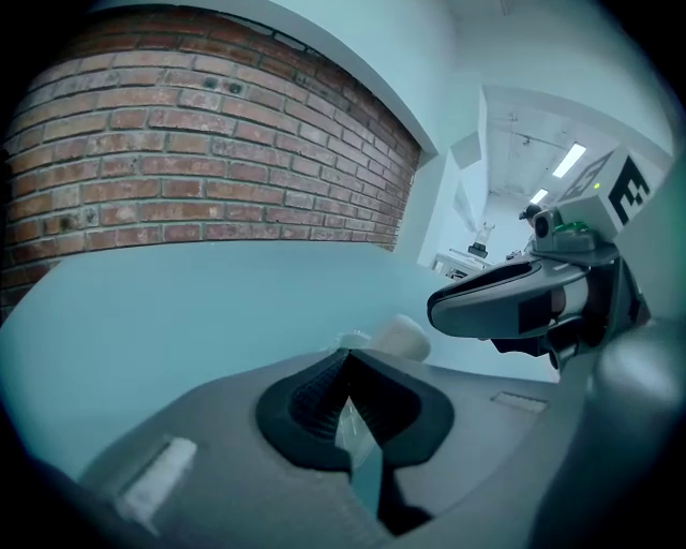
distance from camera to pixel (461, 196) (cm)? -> 163.6
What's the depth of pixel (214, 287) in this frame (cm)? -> 22.3
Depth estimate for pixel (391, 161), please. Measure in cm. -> 74.7
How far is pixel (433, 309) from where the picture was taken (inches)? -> 3.8
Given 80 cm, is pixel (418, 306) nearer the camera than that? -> yep
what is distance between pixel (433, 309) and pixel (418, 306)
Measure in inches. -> 10.8
